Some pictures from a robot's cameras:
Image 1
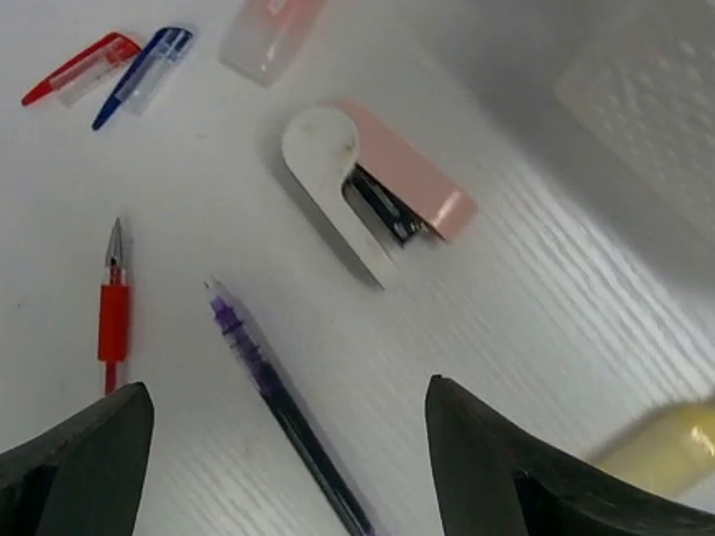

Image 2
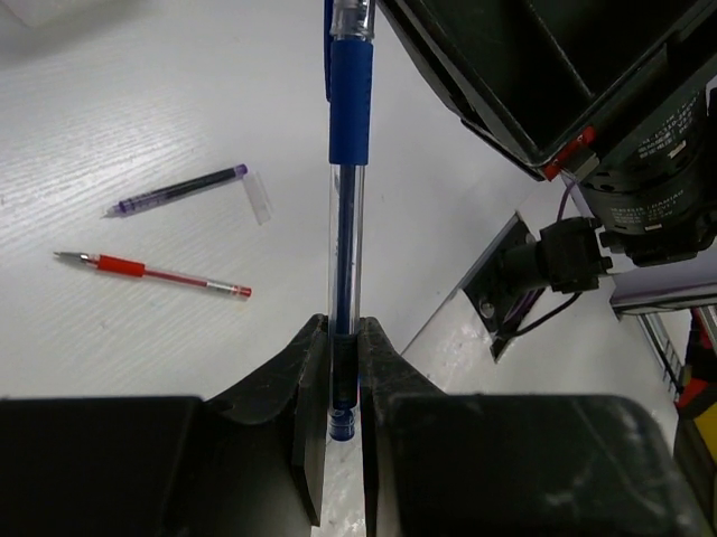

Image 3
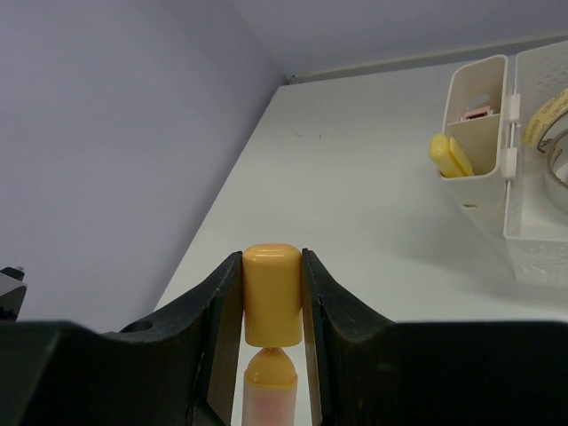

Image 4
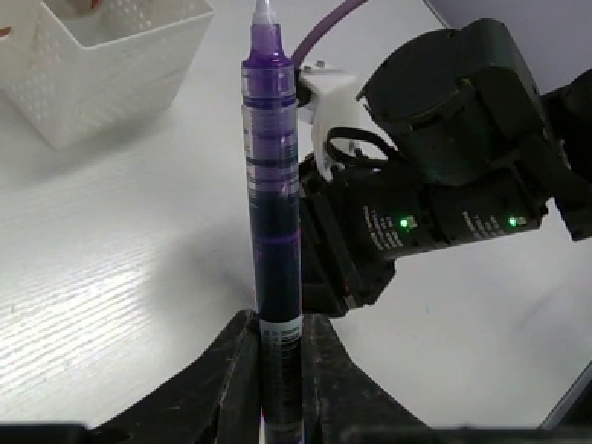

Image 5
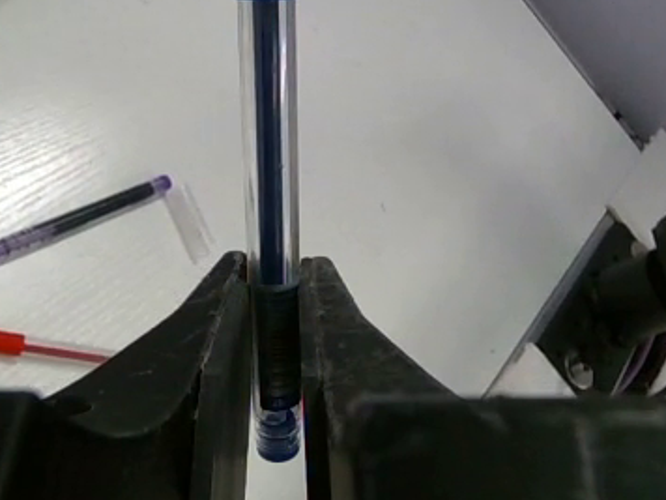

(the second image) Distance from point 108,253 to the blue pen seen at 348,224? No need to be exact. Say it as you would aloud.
twenty-five centimetres
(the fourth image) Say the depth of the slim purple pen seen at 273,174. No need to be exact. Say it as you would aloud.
eleven centimetres
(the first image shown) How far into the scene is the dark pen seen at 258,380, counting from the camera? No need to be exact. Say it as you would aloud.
twenty-three centimetres
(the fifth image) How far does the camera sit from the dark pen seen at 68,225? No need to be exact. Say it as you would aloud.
thirty-seven centimetres
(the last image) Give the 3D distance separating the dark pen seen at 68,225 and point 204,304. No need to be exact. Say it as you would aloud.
twenty-nine centimetres
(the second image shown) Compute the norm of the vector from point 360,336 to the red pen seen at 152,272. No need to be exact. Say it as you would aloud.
twenty-five centimetres
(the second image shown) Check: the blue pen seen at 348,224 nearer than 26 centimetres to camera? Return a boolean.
true
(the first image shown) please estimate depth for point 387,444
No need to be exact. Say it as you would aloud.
twenty-four centimetres
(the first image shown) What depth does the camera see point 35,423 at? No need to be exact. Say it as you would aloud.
twenty-four centimetres
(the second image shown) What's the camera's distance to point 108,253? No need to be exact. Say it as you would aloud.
thirty centimetres
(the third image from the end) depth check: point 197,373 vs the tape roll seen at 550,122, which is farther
the tape roll seen at 550,122
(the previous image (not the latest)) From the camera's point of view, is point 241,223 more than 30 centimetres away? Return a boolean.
true
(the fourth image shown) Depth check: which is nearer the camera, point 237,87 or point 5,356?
point 5,356
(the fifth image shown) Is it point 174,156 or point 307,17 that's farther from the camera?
point 307,17
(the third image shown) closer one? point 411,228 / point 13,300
point 13,300
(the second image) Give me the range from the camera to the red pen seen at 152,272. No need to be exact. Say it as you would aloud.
thirty-one centimetres
